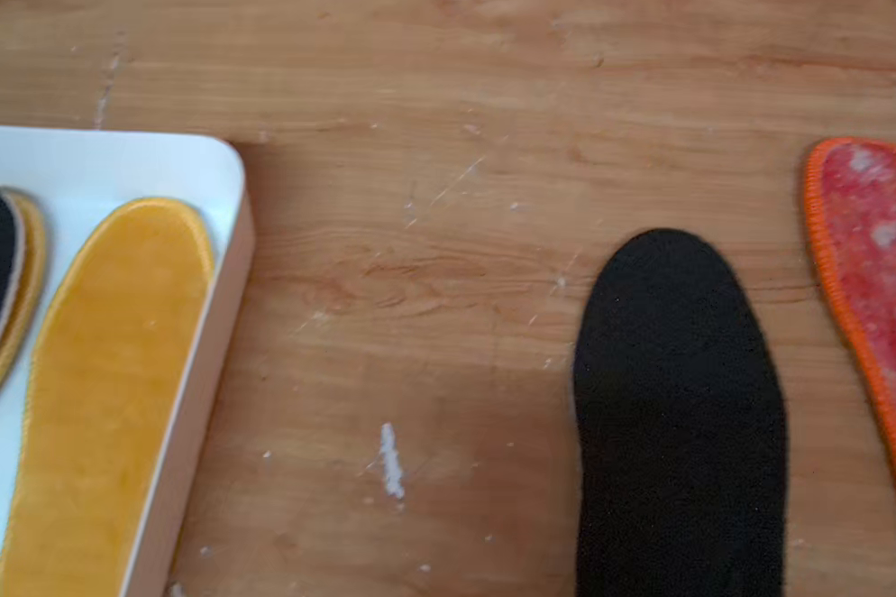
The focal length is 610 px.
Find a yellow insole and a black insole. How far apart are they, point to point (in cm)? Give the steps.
Yellow insole: at (109, 362), depth ≈ 25.2 cm
Black insole: at (680, 408), depth ≈ 23.4 cm
Difference across the image ≈ 23.0 cm
Depth difference = 25.2 − 23.4 = 1.8 cm
Total distance = √(difference across the image² + depth difference²) = √(23.0² + 1.8²) = 23.1 cm
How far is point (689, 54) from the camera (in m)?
0.323
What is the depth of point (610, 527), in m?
0.217
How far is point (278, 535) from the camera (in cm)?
22.9
